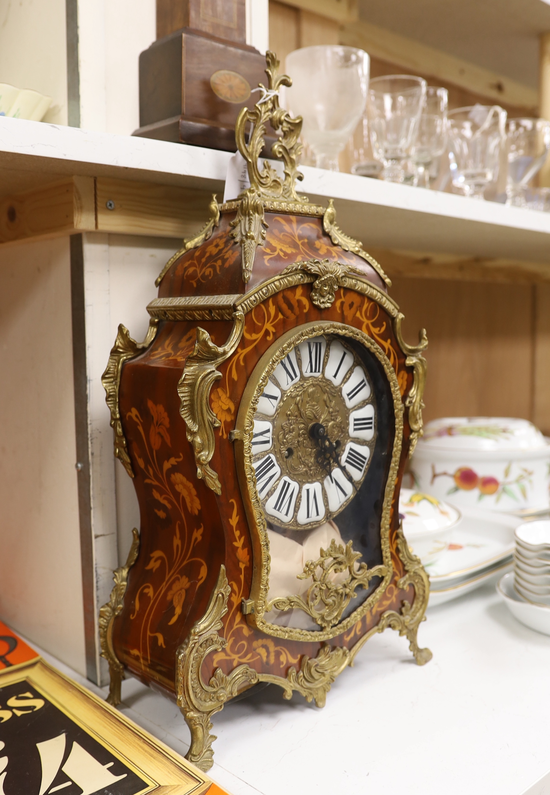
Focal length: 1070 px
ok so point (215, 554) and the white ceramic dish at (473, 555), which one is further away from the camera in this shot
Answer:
the white ceramic dish at (473, 555)
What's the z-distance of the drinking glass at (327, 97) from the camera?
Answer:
99.7 cm
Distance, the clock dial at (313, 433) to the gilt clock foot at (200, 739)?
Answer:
24.8 cm
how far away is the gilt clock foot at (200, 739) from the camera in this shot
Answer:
79.0 cm
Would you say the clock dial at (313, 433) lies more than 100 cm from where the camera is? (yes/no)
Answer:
no
